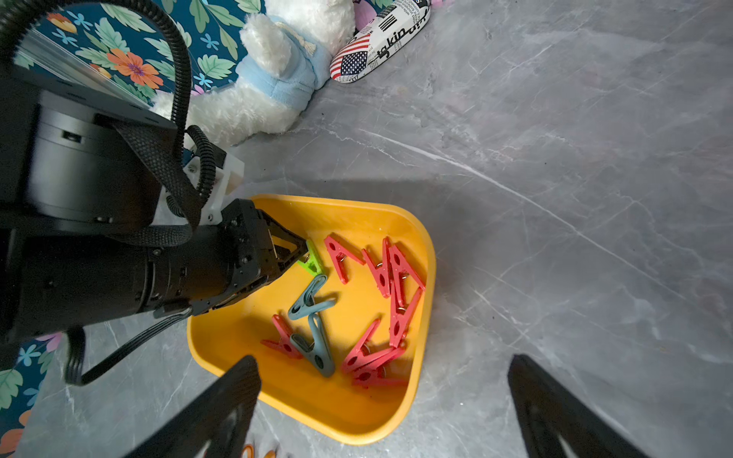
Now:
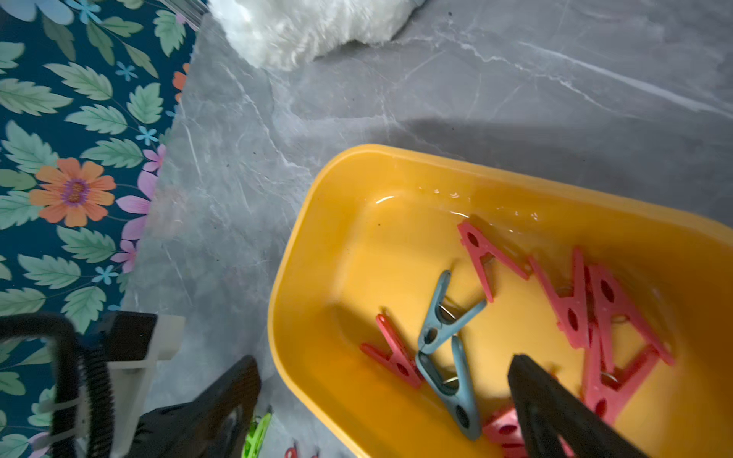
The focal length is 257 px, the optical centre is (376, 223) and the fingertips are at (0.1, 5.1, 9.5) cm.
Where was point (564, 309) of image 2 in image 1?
[378, 275]
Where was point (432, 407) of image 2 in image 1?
[308, 365]
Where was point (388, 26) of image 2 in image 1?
[281, 124]
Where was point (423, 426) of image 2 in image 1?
[307, 378]
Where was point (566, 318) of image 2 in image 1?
[379, 280]
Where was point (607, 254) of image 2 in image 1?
[399, 240]
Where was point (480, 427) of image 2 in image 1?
[333, 366]
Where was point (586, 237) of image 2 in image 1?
[389, 232]
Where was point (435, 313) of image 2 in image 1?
[303, 300]
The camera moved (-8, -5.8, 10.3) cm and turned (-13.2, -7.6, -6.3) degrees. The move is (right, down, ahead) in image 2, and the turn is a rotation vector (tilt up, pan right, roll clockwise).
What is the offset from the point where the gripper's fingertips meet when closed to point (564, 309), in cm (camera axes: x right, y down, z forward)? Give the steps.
Match in image 1: (378, 275)
Lens distortion: small
Without the rotation = (378, 275) rotated by (13.2, 7.6, 6.3) degrees = (410, 217)
Shift in x = 410 - 564 = -154 px
Pixels from centre = 410 - 376 = 34 px
Depth = (focal length * move right - pixels from centre * move ahead) / shift = (257 * (-8) - 34 * 10.3) / (-154) = (-2056 - 350.2) / (-154) = -2406.2 / (-154) = 15.6 cm
Right of the camera ~ 11.3 cm
Down from the camera ~ 4.9 cm
From the fingertips = (right, down, depth) - fingertips = (11.3, 4.9, 15.6) - (0.1, 5.1, 9.5) = (11.2, -0.2, 6.1) cm
Between the fingers? no
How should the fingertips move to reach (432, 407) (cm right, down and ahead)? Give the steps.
Match in image 1: (308, 365)
Lens distortion: small
Without the rotation = (308, 365) rotated by (13.2, 7.6, 6.3) degrees = (337, 287)
Shift in y = 287 - 407 = -120 px
Pixels from centre = 287 - 223 = 64 px
Depth = (focal length * move down - pixels from centre * move ahead) / shift = (257 * (-5.8) - 64 * 10.3) / (-120) = (-1490.6 - 659.2) / (-120) = -2149.8 / (-120) = 17.9 cm
Right of the camera ~ 3.8 cm
Down from the camera ~ 12.0 cm
From the fingertips = (right, down, depth) - fingertips = (3.8, 12.0, 17.9) - (0.1, 5.1, 9.5) = (3.7, 6.9, 8.4) cm
Between the fingers? no
